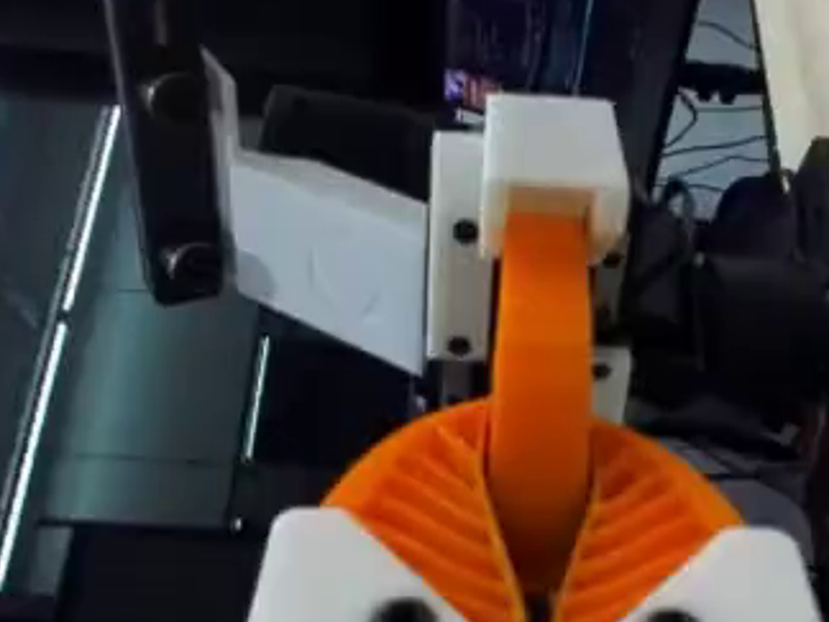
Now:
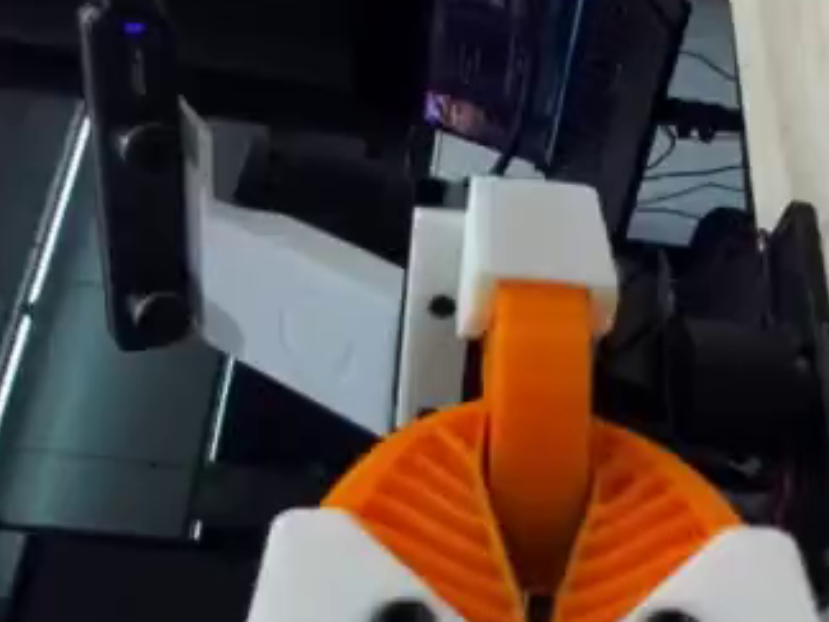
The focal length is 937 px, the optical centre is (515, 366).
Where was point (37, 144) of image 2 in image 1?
[64, 156]
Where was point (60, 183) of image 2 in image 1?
[88, 189]
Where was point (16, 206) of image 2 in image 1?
[47, 212]
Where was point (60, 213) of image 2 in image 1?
[90, 219]
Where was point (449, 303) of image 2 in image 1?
[471, 226]
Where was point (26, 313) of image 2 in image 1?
[62, 321]
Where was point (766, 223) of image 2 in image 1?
[791, 164]
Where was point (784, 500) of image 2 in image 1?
[818, 435]
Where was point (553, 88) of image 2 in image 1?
[571, 59]
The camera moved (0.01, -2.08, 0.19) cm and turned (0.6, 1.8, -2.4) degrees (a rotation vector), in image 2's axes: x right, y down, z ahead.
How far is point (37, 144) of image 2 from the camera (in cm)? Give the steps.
In image 1: (64, 156)
Lens distortion: small
With the camera's turn undone = (64, 156) rotated by (-0.6, -1.8, 2.4) degrees = (38, 144)
Parallax in x = 38 - 37 = 1 px, too small to triangulate
Depth ≈ 285.4 cm
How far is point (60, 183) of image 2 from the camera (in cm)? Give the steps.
In image 1: (88, 189)
Lens distortion: small
With the camera's turn undone = (88, 189) rotated by (-0.6, -1.8, 2.4) degrees = (61, 178)
Parallax in y = 178 - 183 = -5 px, too small to triangulate
Depth ≈ 283.3 cm
